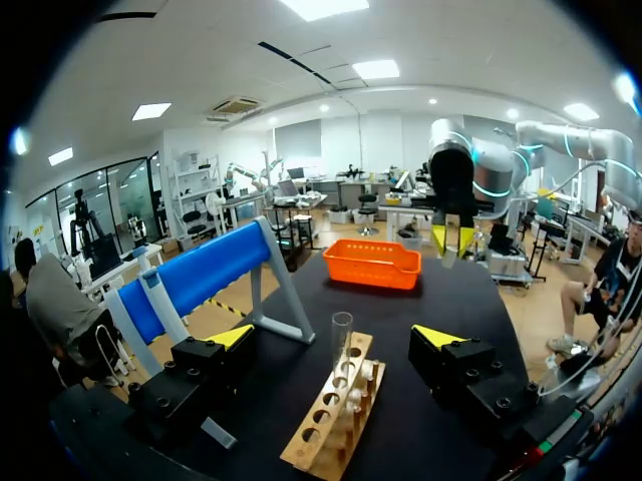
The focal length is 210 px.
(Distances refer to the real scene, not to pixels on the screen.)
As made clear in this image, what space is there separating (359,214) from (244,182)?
122.07 inches

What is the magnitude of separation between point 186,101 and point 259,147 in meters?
3.40

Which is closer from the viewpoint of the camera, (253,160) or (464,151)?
(464,151)

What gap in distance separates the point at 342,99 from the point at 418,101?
159.9 cm

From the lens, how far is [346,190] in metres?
4.09

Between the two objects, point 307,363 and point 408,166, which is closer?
point 307,363

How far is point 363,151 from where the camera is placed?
497.4 centimetres

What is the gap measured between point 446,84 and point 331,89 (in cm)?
205.2

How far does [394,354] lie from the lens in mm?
385

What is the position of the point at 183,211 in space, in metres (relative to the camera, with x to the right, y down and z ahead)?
(-3.003, -0.790, 3.515)

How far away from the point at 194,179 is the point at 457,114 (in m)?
6.37

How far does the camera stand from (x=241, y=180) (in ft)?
15.57

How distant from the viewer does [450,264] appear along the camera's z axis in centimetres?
24.1

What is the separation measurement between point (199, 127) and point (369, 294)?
17.406 ft

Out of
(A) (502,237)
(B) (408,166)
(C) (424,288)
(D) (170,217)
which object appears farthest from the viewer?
(B) (408,166)

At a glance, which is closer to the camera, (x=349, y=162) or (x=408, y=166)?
(x=408, y=166)

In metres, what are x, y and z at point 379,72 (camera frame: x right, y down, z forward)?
(0.705, -2.598, 2.230)

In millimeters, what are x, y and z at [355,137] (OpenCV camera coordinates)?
(624, -2893, 4881)

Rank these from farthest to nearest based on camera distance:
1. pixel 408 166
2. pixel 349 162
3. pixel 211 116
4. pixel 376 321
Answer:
pixel 349 162
pixel 408 166
pixel 211 116
pixel 376 321

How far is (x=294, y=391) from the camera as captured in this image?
0.32m

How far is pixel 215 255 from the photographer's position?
0.893 feet

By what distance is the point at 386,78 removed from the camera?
250.1 centimetres

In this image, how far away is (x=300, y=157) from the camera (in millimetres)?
5694
